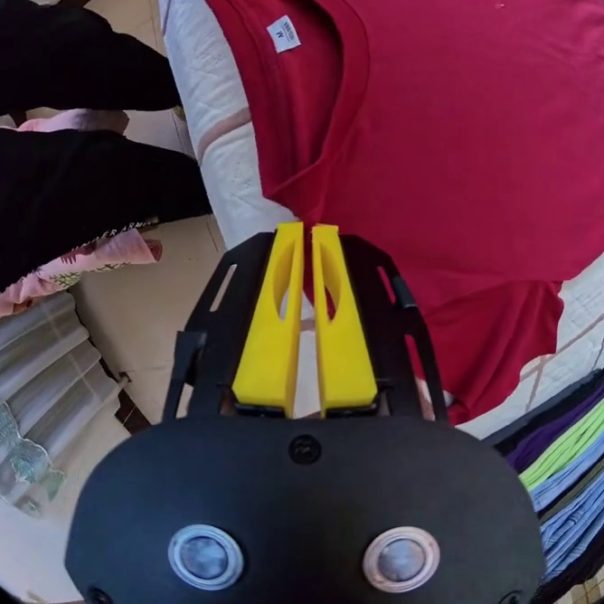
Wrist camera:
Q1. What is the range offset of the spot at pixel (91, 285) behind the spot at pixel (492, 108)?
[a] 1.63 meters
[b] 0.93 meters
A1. b

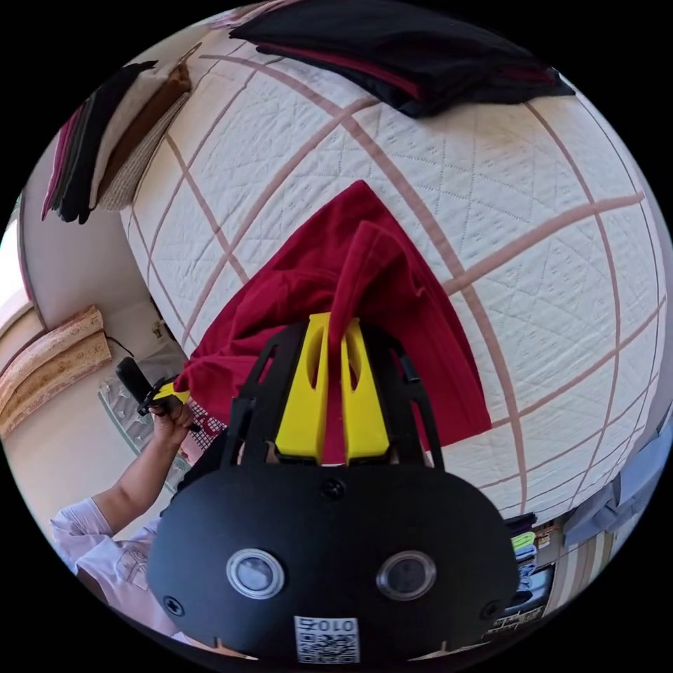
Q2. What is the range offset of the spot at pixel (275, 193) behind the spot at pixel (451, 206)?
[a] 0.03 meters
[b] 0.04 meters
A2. b

